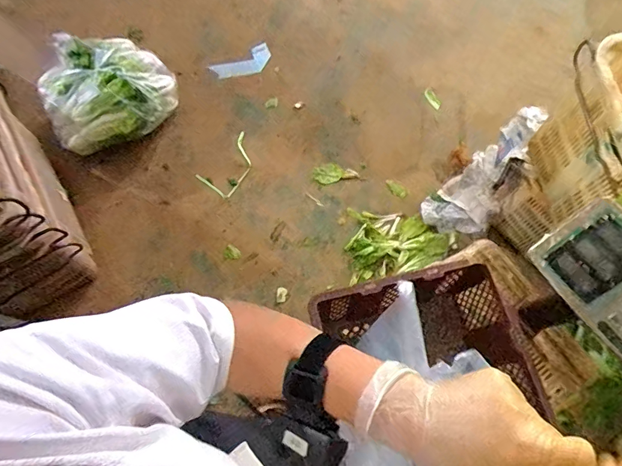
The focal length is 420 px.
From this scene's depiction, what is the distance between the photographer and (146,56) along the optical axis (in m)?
1.49

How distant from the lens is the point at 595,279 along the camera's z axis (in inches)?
24.70

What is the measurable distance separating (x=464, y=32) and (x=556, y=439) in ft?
6.46

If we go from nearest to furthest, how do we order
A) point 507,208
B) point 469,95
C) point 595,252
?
1. point 595,252
2. point 507,208
3. point 469,95

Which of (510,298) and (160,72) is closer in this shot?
(510,298)

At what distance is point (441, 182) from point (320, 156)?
1.510ft

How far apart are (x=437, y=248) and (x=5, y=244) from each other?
48.06 inches

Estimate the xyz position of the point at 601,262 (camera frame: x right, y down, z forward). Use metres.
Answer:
(0.431, 0.044, 0.622)

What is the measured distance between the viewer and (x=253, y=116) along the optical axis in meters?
1.60

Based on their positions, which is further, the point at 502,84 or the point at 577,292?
the point at 502,84

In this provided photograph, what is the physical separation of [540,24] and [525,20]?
0.07 meters

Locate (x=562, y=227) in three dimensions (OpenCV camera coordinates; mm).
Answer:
(385, -9, 642)

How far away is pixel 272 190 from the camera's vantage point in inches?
59.46

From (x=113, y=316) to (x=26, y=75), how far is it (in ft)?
7.31

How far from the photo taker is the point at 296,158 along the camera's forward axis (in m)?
1.56

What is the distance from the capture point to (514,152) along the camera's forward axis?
3.932 ft

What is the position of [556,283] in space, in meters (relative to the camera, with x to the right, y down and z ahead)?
(0.383, 0.079, 0.652)

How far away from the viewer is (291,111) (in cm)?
162.2

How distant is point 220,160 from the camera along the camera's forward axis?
60.22 inches

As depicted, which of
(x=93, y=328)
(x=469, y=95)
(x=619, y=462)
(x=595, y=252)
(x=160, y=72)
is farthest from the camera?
(x=469, y=95)

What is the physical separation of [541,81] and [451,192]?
65.6 cm

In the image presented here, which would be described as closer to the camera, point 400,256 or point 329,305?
point 329,305

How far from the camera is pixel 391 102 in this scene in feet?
5.45
